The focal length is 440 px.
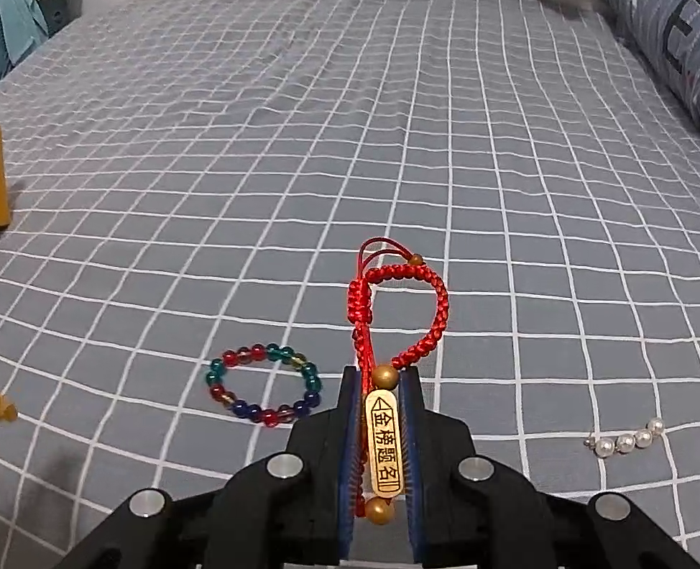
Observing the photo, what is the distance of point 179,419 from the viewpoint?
242mm

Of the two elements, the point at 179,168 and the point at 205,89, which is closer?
the point at 179,168

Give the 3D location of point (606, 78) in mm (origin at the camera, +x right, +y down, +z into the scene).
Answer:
(443, -360, 618)

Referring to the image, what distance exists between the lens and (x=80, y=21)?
2.967 feet

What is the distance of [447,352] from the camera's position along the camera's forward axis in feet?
0.89

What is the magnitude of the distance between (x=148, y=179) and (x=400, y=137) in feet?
0.94

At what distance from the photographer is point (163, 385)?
0.848 feet

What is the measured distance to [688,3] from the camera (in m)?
0.45

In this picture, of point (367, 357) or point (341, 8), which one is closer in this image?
point (367, 357)

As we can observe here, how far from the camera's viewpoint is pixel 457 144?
47.5cm

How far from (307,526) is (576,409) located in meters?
0.23

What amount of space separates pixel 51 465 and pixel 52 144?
19.99 inches

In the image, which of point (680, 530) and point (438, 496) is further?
point (680, 530)

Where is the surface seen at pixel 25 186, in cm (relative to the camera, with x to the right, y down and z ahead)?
(-42.1, -12.0, 44.8)

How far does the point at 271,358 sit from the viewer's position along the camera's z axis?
275 mm

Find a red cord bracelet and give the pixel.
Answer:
[395, 308]

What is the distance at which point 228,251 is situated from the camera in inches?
13.70

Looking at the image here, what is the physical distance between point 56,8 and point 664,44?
5.007ft
